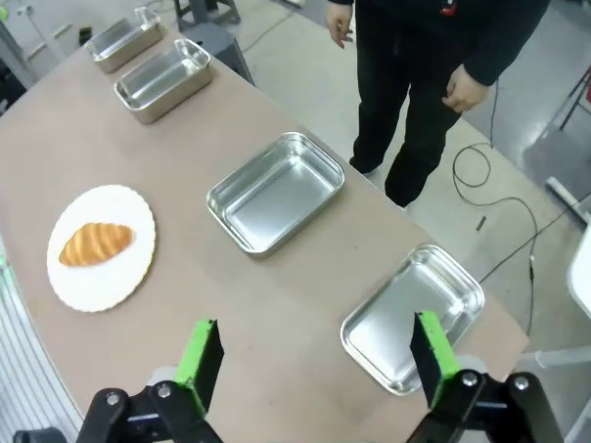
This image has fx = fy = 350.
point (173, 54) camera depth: 666 millimeters.
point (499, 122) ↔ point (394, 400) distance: 1782 millimeters.
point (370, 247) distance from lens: 513 millimeters.
